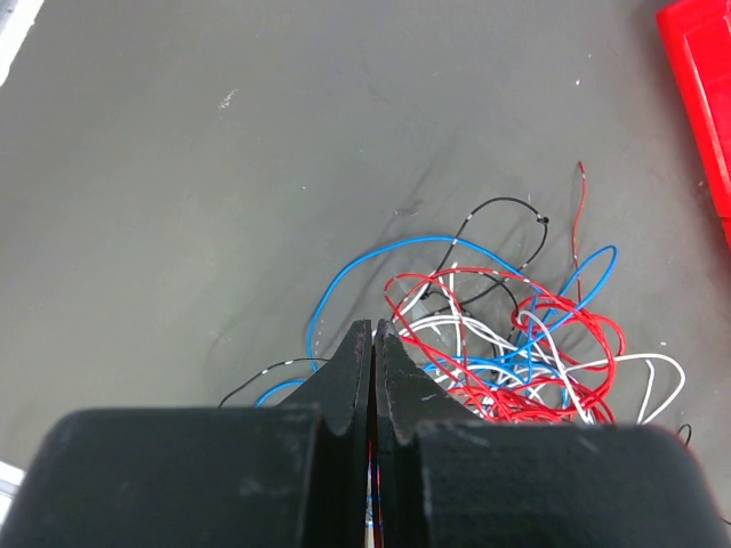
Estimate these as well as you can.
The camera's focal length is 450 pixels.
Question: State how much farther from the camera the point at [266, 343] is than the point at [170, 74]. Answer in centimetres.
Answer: Around 4.1 centimeters deeper.

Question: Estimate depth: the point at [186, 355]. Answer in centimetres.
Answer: It's about 26.3 centimeters away.

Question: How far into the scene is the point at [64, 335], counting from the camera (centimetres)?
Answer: Its depth is about 25.1 centimeters.

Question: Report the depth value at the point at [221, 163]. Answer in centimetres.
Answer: It's 23.8 centimeters away.

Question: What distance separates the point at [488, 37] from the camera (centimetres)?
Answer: It's about 23.8 centimeters away.

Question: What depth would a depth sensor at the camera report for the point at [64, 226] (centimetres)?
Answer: Looks like 23.7 centimeters.

